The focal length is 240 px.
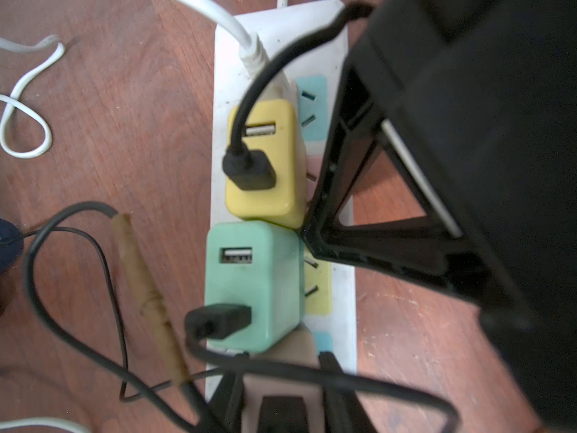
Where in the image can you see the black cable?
(318, 375)

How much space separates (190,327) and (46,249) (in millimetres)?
219

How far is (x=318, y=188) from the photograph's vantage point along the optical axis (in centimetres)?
9.3

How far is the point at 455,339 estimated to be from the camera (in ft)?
0.438

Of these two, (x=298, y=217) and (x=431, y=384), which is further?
(x=431, y=384)

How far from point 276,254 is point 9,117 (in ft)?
0.985

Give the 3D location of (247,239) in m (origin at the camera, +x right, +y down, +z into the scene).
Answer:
(-0.015, 0.008, 0.088)

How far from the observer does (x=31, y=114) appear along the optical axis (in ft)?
0.695

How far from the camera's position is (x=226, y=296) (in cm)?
8.6

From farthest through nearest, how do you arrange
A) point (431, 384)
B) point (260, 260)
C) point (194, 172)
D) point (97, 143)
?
1. point (97, 143)
2. point (194, 172)
3. point (431, 384)
4. point (260, 260)

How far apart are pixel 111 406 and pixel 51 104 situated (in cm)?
24.1

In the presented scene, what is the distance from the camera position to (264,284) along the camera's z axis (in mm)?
84

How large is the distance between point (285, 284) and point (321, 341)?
2.29 inches

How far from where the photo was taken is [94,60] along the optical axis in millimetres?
208

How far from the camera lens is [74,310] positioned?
189 millimetres

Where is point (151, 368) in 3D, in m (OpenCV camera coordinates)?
(-0.098, 0.102, 0.171)

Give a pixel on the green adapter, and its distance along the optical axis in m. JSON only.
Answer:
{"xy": [250, 284], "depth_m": 0.085}

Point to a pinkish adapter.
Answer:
(291, 353)

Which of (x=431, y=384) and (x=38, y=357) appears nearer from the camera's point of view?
(x=431, y=384)

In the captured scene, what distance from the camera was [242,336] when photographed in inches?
3.24

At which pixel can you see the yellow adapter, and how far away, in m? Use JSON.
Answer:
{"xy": [286, 159], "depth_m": 0.090}
